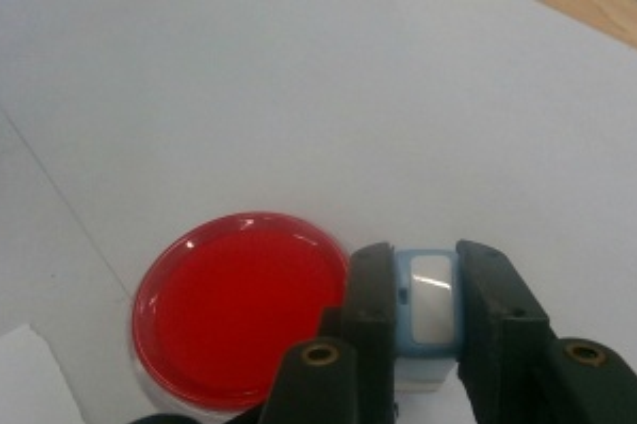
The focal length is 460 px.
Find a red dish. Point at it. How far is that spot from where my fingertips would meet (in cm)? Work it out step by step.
Where the fingertips would meet: pixel (419, 282), depth ≈ 11.2 cm
Red dish: pixel (241, 284), depth ≈ 16.3 cm
Ahead = object depth − fingertip depth = 16.3 − 11.2 = 5.1 cm
Right of the fingertips ≈ -5.8 cm
Down from the fingertips ≈ 0.4 cm
Straight-line distance = √(ahead² + right² + down²) = √(5.1² + (-5.8)² + 0.4²) = 7.7 cm
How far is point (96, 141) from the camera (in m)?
0.22
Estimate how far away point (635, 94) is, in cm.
25.0
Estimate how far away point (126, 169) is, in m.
0.21
